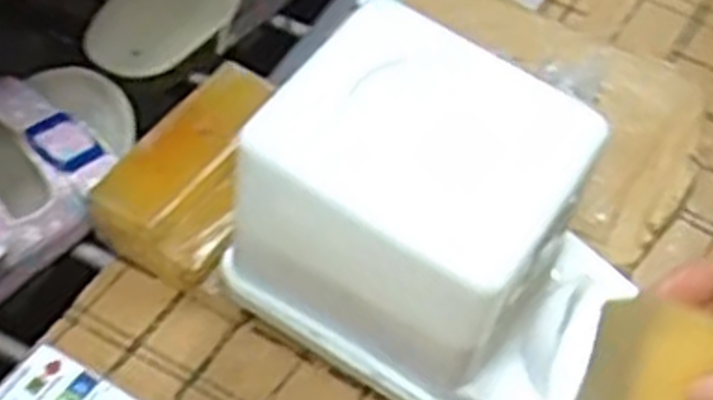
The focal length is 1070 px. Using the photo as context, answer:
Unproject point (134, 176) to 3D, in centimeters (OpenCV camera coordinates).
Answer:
(-9.5, -1.0, 46.2)

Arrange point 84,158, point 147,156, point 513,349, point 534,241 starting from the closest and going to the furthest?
1. point 534,241
2. point 513,349
3. point 147,156
4. point 84,158

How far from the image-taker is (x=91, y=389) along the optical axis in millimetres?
437

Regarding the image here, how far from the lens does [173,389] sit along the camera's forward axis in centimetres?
43.6

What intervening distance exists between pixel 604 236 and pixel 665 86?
3.52 inches

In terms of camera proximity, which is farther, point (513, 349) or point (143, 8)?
point (143, 8)

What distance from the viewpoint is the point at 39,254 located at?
0.514 metres

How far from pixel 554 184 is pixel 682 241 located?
144 mm

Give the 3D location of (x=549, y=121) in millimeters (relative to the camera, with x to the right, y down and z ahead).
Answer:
(71, -29, 392)

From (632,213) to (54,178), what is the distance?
10.81 inches

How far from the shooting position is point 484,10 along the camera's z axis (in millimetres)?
549

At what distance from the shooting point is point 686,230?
0.495 m

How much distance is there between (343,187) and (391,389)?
103mm

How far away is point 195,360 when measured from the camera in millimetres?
445

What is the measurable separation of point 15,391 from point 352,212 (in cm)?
17.5

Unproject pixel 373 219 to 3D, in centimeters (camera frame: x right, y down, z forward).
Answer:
(0.6, 0.6, 35.6)

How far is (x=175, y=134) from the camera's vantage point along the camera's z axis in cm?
47.8

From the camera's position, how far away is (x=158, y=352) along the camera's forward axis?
17.60 inches

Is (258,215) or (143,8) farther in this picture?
(143,8)

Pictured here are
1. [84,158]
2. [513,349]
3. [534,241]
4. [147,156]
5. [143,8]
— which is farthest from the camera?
[143,8]

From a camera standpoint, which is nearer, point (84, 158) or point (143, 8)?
point (84, 158)

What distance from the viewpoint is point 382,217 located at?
0.356m
